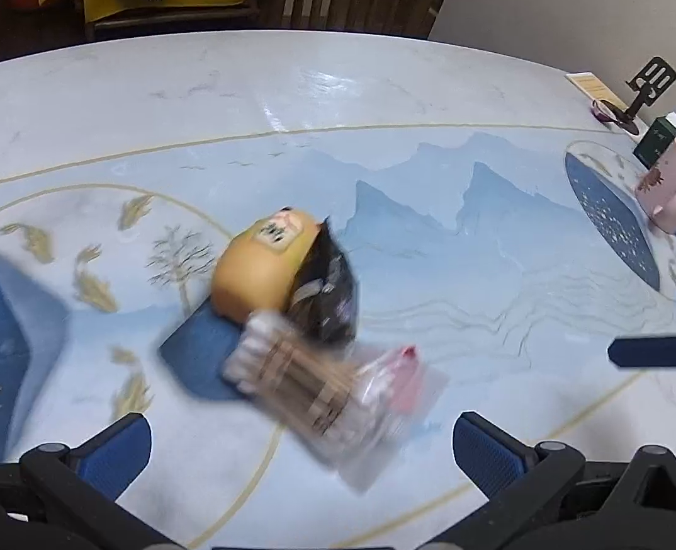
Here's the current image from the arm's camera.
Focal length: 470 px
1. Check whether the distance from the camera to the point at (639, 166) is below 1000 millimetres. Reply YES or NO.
YES
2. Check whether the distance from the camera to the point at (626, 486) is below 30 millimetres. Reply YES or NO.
NO
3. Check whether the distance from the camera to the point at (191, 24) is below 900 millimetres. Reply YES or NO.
NO
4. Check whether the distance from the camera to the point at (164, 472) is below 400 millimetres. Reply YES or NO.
YES
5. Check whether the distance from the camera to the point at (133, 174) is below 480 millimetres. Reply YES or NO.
YES
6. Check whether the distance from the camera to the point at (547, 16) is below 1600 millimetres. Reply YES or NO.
YES
